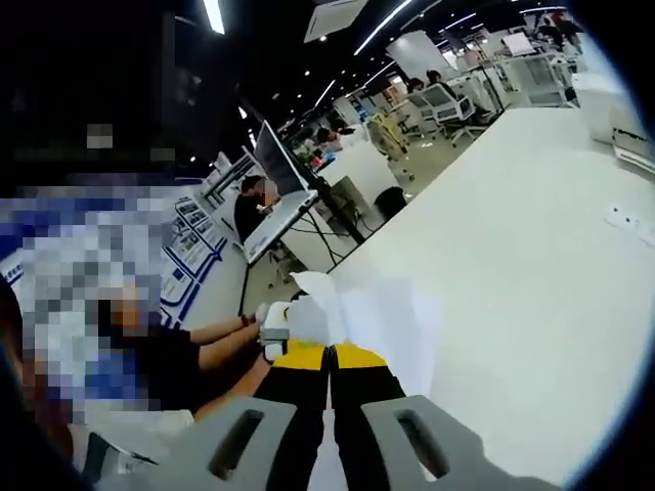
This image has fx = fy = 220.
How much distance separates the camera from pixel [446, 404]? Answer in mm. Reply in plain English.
From where the picture was taken, pixel [446, 404] is about 109 mm away.
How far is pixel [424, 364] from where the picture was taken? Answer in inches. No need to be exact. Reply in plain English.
From the lens, pixel [424, 364] is about 6 in away.
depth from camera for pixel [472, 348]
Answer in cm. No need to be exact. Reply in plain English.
Pixel [472, 348] sits 13 cm from the camera.
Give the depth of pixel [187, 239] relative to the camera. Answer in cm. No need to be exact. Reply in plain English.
The depth of pixel [187, 239] is 252 cm.
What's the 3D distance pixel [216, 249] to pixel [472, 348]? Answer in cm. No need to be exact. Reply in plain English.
A string stretched from pixel [216, 249] to pixel [472, 348] would measure 353 cm.
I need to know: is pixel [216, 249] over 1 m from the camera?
Yes.
